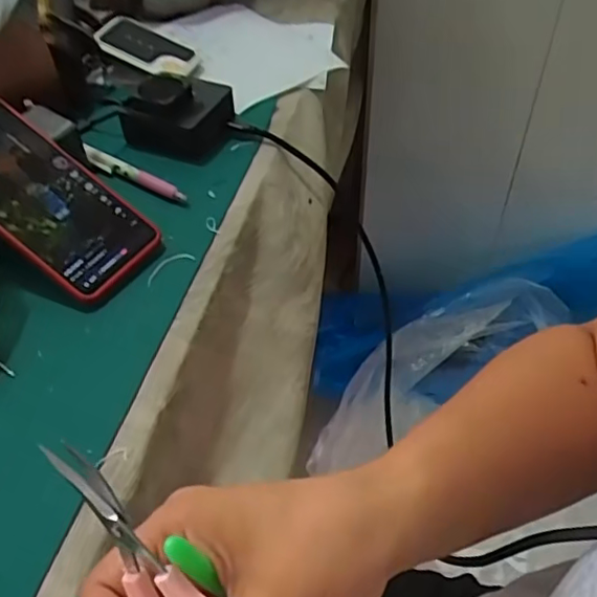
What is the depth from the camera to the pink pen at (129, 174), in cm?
49.6
